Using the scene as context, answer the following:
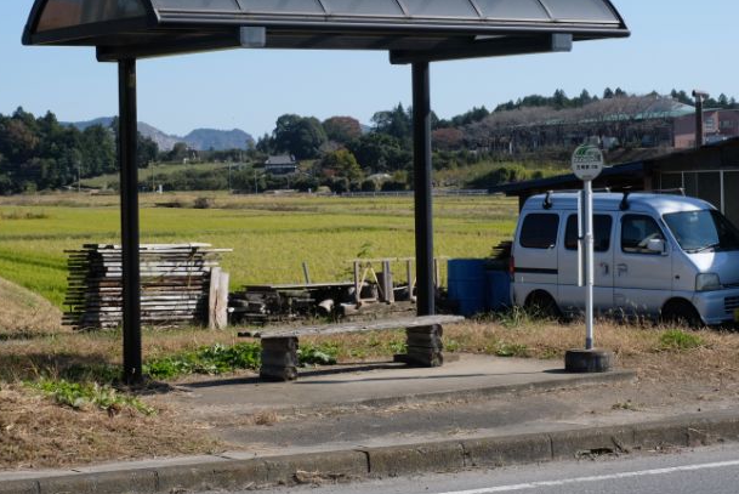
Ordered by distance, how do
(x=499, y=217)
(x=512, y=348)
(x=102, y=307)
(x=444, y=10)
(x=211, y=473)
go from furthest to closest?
(x=499, y=217) > (x=102, y=307) > (x=512, y=348) > (x=444, y=10) > (x=211, y=473)

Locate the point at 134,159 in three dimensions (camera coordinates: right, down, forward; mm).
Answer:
(-2138, -793, 12586)

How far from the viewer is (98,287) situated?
85.1ft

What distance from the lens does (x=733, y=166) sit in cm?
2481

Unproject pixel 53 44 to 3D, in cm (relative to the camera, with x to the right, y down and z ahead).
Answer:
(-275, -177, 1204)

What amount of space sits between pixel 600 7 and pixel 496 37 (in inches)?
40.8

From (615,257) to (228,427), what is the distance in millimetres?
10669

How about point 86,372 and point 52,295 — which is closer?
point 86,372

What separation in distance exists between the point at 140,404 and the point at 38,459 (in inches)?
66.7

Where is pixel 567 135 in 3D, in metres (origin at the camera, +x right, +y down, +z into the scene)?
(10.20, -5.76, 71.90)

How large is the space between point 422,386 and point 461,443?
95.8 inches

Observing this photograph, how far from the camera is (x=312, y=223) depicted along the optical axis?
71716mm

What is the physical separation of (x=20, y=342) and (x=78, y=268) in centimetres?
947

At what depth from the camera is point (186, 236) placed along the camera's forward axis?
6089 centimetres

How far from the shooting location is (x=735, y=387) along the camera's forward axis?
42.1 feet

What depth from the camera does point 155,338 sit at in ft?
55.1

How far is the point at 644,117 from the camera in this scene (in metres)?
57.1

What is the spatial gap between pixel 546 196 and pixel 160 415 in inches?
464

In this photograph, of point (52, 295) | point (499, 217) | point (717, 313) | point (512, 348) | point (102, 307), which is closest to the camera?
point (512, 348)

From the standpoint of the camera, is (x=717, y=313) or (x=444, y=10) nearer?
(x=444, y=10)

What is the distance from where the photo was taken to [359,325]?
13484 mm

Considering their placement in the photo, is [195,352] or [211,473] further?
[195,352]

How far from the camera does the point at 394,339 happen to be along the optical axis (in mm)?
16009
